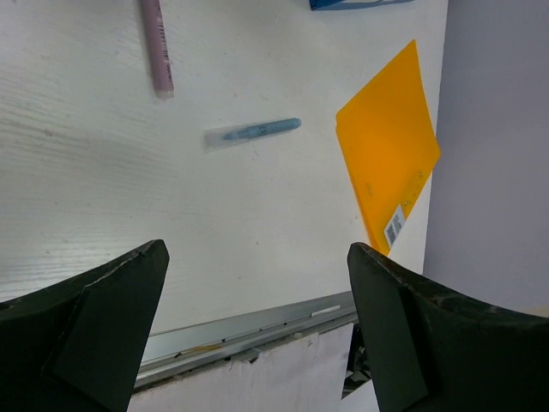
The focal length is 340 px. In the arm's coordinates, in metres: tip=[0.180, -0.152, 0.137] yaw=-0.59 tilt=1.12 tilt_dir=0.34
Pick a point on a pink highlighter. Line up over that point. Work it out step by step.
Pink highlighter: pixel (155, 33)
Going straight down, the gripper lands at: (120, 224)
Offset right in the picture ≈ 0.023 m
Offset up in the picture ≈ 0.131 m
Picture right, in the arm's axes = (cos(yaw), sin(yaw)) = (cos(-0.59), sin(-0.59)) = (0.831, -0.556)
Picture up, in the arm's axes = (-sin(yaw), cos(yaw)) = (0.556, 0.831)
Move = offset right × picture right + offset up × picture up = 0.023 × (0.831, -0.556) + 0.131 × (0.556, 0.831) = (0.092, 0.096) m
New position = tip + move = (0.180, -0.152) + (0.092, 0.096) = (0.272, -0.056) m
Length of the move = √(0.092² + 0.096²) = 0.133 m
Lined up already (within 0.02 m)? 0.133 ≥ 0.02, so no
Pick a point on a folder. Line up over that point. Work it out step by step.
Folder: pixel (386, 133)
Going straight down, the gripper lands at: (120, 224)
Offset right in the picture ≈ 0.420 m
Offset up in the picture ≈ 0.107 m
Picture right, in the arm's axes = (cos(yaw), sin(yaw)) = (cos(-0.59), sin(-0.59)) = (0.831, -0.556)
Picture up, in the arm's axes = (-sin(yaw), cos(yaw)) = (0.556, 0.831)
Move = offset right × picture right + offset up × picture up = 0.420 × (0.831, -0.556) + 0.107 × (0.556, 0.831) = (0.409, -0.145) m
New position = tip + move = (0.180, -0.152) + (0.409, -0.145) = (0.589, -0.297) m
Length of the move = √(0.409² + (-0.145)²) = 0.434 m
Lined up already (within 0.02 m)? 0.434 ≥ 0.02, so no
